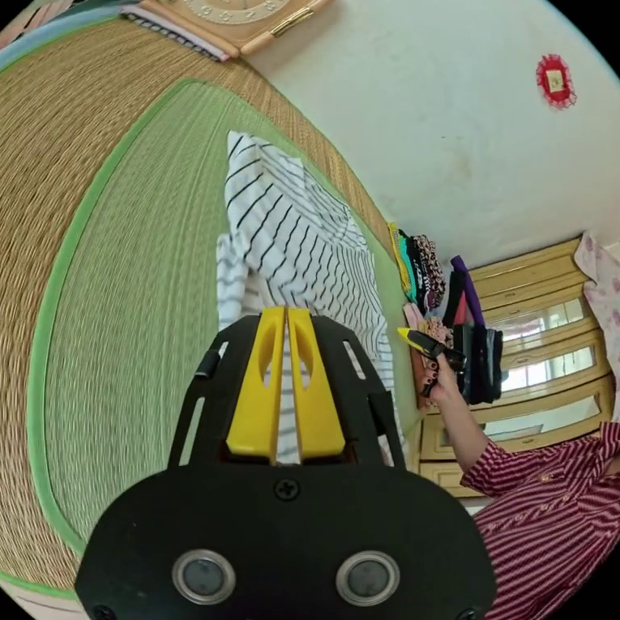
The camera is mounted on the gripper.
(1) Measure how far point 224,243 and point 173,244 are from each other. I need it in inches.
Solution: about 2.2 inches
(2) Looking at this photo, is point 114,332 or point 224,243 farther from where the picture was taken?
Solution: point 224,243
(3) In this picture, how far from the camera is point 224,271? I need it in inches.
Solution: about 8.2 inches
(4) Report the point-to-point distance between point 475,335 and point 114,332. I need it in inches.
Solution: about 55.1 inches
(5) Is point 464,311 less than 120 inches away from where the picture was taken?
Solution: yes
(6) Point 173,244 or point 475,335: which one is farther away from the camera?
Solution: point 475,335
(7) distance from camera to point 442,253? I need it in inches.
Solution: about 53.6 inches
